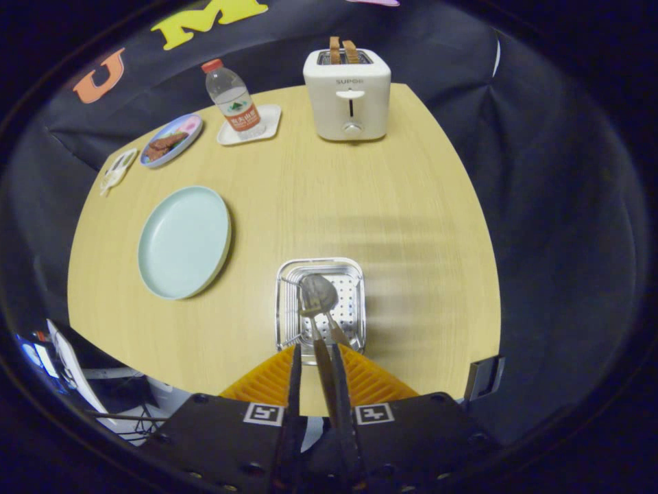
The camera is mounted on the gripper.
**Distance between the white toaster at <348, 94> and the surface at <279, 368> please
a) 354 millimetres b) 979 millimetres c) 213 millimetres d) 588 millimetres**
a

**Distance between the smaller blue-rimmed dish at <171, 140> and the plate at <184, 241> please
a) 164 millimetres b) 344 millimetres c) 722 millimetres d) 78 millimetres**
b

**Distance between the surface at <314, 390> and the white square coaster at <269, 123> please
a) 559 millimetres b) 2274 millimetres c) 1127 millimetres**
a

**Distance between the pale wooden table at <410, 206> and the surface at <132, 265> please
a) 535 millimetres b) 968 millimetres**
a

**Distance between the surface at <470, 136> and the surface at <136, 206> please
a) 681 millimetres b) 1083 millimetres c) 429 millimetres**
b

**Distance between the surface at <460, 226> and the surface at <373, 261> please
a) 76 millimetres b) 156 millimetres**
b

